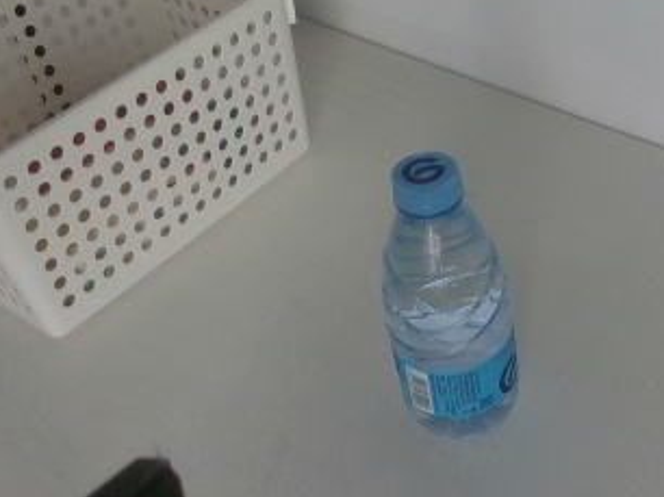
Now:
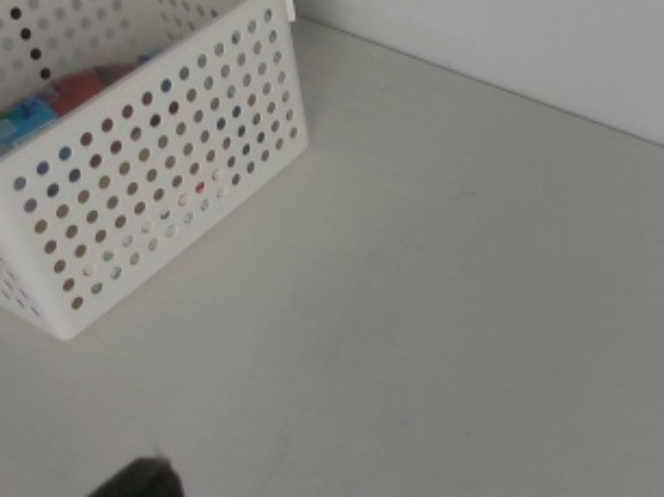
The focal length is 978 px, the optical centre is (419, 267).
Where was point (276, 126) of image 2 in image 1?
[275, 128]
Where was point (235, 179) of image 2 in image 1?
[232, 179]
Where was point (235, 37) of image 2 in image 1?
[233, 39]
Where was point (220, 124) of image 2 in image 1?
[216, 125]
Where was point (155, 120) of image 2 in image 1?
[149, 120]
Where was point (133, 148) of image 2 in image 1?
[127, 148]
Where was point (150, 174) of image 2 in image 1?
[144, 174]
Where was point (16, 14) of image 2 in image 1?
[20, 11]
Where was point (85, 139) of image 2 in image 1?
[78, 139]
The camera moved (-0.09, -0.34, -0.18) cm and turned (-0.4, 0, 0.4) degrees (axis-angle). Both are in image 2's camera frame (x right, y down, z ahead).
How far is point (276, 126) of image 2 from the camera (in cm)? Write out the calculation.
Same point in image 1: (275, 128)
Lens distortion: small
With the camera's turn undone = (275, 128) rotated by (0.4, 0, -0.4) degrees = (274, 122)
Disparity in y = 122 - 126 = -4 px, too small to triangulate
Depth ≈ 70.3 cm
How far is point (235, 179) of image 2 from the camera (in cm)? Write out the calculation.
Same point in image 1: (232, 179)
Lens distortion: small
With the camera's turn undone = (232, 179) rotated by (0.4, 0, -0.4) degrees = (231, 173)
Disparity in y = 173 - 179 = -6 px, too small to triangulate
Depth ≈ 68.5 cm
